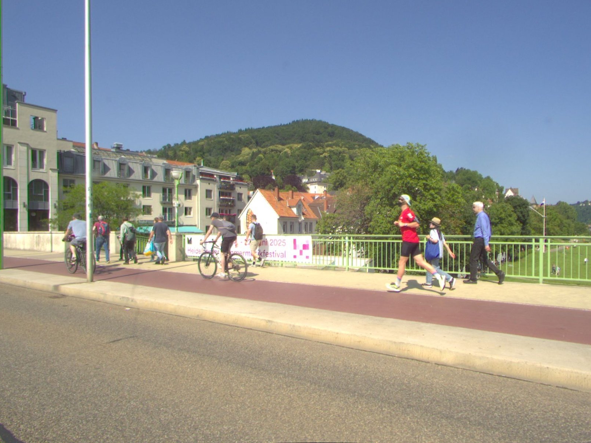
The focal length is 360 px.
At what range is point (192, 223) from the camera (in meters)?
57.3

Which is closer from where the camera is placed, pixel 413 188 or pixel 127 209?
pixel 413 188

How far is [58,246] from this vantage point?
20.5 meters

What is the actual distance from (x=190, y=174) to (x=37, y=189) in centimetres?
1972

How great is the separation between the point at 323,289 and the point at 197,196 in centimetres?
5284

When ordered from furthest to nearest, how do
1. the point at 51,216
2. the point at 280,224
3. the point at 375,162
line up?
the point at 280,224 > the point at 51,216 > the point at 375,162

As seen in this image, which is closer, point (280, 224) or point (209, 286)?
point (209, 286)

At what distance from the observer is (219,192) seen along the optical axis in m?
60.5

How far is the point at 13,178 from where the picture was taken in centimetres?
4114

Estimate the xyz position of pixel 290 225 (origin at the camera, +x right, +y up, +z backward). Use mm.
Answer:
(-732, -598, -54866)

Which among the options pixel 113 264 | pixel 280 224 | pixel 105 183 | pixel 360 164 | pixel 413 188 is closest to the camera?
pixel 113 264

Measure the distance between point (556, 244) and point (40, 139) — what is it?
1969 inches

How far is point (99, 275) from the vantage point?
10.8m

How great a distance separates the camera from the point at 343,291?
7.55 m

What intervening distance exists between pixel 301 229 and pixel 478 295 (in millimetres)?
51398

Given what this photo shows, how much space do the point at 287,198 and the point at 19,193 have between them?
34.0 m

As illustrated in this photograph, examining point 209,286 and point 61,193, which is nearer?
point 209,286

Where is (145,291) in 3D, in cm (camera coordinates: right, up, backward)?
(-321, -146, -801)

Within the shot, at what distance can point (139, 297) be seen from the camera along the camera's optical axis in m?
7.46

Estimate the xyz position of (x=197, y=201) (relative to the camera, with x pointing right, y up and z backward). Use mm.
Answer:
(-15294, 3026, -57948)

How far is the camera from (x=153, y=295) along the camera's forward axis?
7612 mm

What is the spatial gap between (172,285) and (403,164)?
26.0 meters

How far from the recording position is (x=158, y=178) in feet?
177
